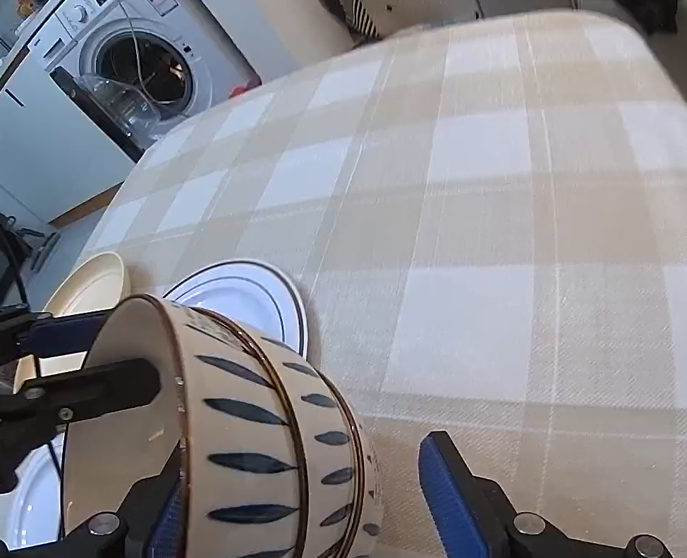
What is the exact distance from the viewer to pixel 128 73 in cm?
111.6

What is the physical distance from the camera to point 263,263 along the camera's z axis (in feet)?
0.988

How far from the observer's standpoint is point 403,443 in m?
0.191

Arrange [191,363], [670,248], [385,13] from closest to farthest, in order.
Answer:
[191,363] < [670,248] < [385,13]

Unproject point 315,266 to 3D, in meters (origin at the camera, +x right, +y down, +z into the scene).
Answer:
(-0.018, -0.008, 0.289)

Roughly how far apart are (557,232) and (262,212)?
0.760ft

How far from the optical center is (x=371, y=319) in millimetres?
243

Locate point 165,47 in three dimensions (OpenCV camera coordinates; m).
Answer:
(-0.486, -0.678, 1.032)

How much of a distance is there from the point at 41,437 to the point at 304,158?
317 millimetres

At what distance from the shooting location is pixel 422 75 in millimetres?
382

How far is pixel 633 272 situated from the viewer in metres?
0.186

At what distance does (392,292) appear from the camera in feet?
0.813

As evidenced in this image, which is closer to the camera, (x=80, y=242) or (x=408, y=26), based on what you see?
(x=408, y=26)

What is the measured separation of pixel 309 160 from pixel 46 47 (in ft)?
4.284

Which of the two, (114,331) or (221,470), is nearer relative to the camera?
(221,470)

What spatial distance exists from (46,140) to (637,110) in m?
2.074

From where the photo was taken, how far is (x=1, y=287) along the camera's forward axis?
1.910m

